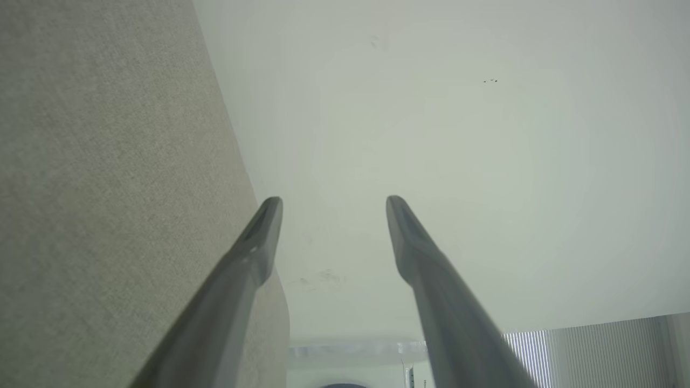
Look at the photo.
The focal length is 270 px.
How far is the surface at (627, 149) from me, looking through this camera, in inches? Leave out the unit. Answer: 27.9
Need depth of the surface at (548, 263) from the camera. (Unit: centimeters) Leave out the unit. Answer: 94.8
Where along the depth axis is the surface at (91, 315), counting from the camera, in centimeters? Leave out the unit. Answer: 15.2
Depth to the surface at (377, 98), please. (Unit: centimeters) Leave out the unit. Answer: 58.7
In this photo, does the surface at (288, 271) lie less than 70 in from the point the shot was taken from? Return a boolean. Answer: True
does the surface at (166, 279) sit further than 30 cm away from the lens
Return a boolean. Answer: False
